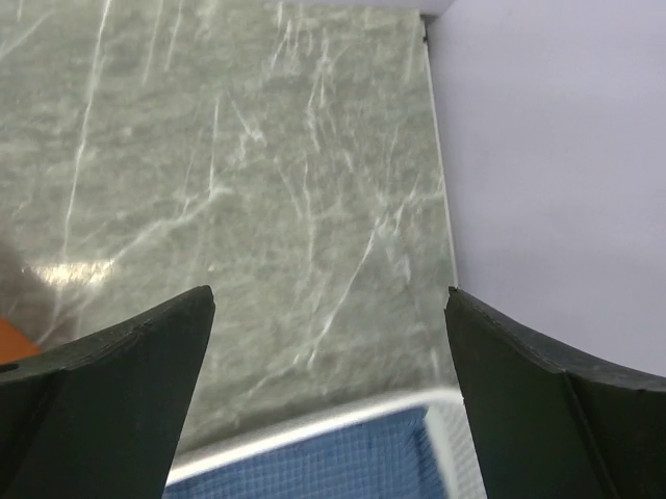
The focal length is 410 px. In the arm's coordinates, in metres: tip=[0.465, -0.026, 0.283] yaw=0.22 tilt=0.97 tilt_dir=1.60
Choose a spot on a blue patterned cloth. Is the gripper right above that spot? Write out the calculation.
Blue patterned cloth: at (380, 457)
Spot straight below the gripper: (264, 283)
Gap right in the picture ~ 0.114 m
Gap up in the picture ~ -0.173 m
Picture right, in the arm's axes = (cos(yaw), sin(yaw)) = (cos(0.22), sin(0.22)) = (0.976, 0.218)
Picture up, in the arm's axes = (-sin(yaw), cos(yaw)) = (-0.218, 0.976)
Move = gap right * picture right + gap up * picture up = 0.114 * (0.976, 0.218) + (-0.173) * (-0.218, 0.976) = (0.149, -0.144) m
Goal = tip + move = (0.465, -0.026) + (0.149, -0.144) = (0.614, -0.170) m
Distance to move = sqrt(0.149**2 + (-0.144)**2) = 0.207 m
Lined up (within 0.02 m)? 0.207 >= 0.02, so no
